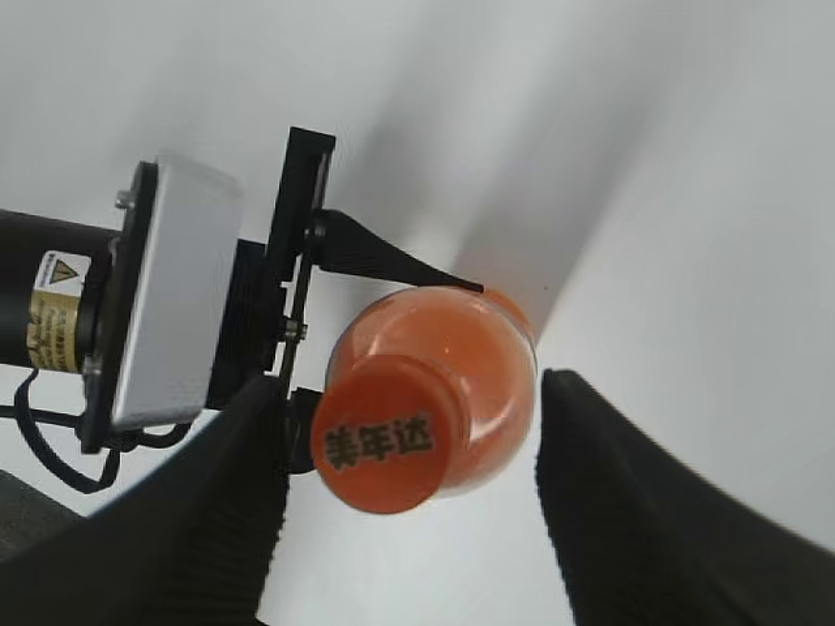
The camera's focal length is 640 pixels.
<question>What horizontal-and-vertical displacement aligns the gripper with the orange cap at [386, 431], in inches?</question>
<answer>Left by 0.2 inches, down by 0.1 inches</answer>
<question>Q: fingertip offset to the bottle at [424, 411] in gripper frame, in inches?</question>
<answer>Right by 0.1 inches, up by 0.0 inches, forward by 0.1 inches</answer>
